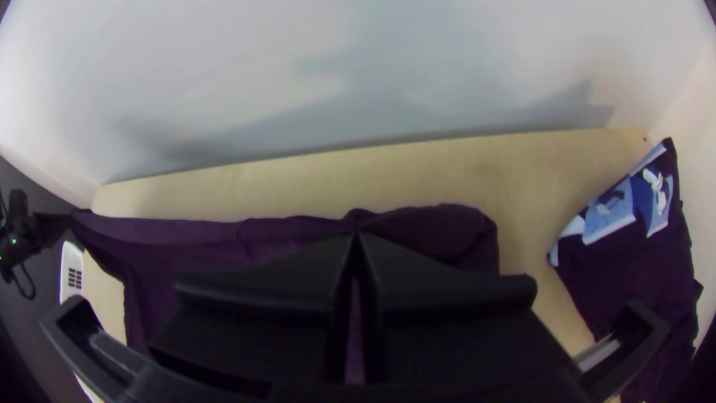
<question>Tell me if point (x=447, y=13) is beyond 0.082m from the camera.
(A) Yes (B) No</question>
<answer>A</answer>
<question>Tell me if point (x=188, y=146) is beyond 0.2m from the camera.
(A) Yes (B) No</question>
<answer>A</answer>
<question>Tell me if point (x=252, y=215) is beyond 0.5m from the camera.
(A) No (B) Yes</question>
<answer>A</answer>
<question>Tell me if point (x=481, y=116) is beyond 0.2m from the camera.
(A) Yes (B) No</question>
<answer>A</answer>
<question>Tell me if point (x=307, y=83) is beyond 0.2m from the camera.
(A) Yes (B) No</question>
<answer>A</answer>
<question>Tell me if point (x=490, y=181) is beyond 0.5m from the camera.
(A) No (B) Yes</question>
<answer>A</answer>
